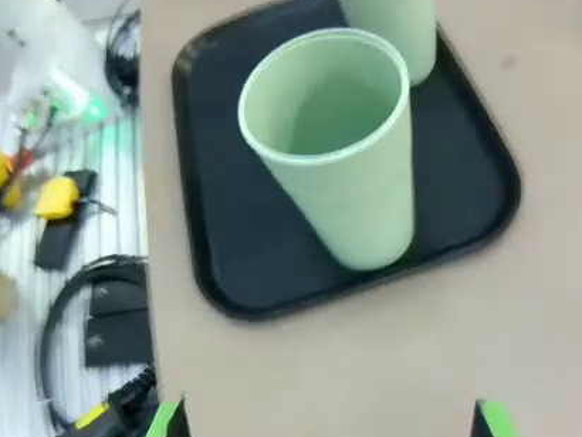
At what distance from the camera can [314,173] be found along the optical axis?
24.4 cm

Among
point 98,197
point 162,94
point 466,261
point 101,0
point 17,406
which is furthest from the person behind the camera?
point 101,0

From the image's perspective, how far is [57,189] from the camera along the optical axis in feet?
2.237

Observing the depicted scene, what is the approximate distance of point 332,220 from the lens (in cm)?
29.6

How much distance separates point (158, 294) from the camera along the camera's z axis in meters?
0.417

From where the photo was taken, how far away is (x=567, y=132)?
1.238 ft

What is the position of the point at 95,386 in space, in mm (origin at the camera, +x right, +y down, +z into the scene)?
(-233, 193, 556)

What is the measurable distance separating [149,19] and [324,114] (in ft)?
1.344

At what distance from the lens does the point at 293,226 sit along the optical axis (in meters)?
0.409

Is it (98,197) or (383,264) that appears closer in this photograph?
(383,264)

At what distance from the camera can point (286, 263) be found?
39.5 centimetres

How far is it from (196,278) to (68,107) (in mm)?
509

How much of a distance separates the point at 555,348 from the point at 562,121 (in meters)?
0.192

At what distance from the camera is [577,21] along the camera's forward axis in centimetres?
42.6

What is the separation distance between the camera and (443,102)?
42.3cm

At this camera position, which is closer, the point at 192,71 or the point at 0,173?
the point at 192,71

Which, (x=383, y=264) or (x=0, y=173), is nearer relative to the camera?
(x=383, y=264)

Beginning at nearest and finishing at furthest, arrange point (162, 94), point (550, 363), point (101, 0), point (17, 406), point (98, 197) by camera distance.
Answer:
point (550, 363) → point (162, 94) → point (17, 406) → point (98, 197) → point (101, 0)

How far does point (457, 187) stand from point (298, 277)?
0.140 metres

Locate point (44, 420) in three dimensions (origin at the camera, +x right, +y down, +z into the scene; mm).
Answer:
(-312, 244, 557)

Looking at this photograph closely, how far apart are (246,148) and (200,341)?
177 millimetres

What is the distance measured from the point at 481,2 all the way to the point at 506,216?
0.252 m

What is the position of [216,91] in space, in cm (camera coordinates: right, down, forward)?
(-7.6, -12.9, 50.8)
